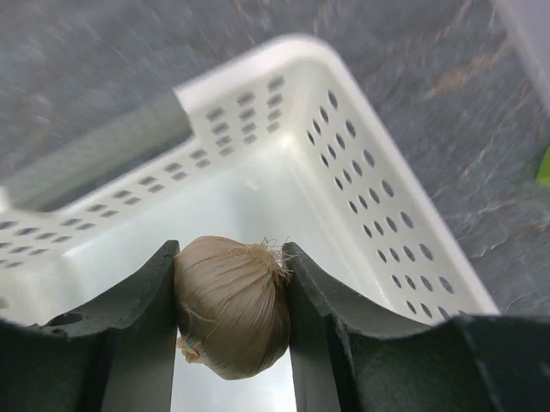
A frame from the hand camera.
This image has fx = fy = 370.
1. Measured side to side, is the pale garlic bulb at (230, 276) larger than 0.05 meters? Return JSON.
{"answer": false}
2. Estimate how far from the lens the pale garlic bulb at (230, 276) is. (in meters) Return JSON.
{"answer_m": 0.116}
